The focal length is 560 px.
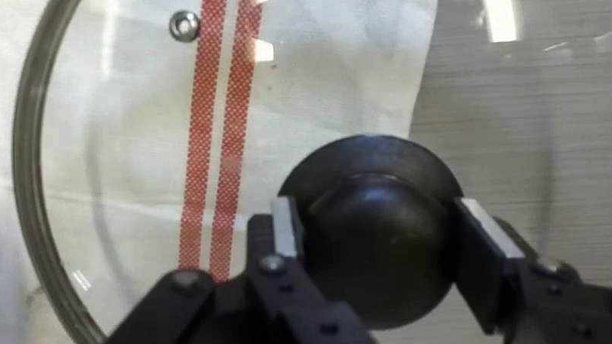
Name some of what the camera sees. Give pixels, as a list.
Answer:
- glass lid (351,80)

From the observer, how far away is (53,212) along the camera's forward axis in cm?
25.1

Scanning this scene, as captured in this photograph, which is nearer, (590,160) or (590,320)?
(590,320)

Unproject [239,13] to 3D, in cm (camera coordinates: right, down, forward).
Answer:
(-2.7, -6.4, 22.5)

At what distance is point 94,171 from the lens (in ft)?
0.803

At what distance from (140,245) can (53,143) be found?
0.197 feet

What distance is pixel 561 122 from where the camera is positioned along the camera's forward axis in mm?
245

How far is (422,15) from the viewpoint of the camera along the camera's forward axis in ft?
0.748

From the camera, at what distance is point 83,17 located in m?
0.223

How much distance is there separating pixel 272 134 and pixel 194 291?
0.136 m

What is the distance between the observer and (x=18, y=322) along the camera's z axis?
270mm

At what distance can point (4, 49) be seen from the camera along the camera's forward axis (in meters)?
0.227

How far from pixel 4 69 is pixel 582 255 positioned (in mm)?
268

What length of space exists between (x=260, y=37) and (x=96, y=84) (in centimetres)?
7.2

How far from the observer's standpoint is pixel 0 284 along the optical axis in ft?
0.861

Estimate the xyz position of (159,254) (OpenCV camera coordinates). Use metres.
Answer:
(-0.069, 0.039, 0.259)

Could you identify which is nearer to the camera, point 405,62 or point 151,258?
point 405,62

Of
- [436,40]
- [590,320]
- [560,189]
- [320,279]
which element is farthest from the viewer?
[560,189]
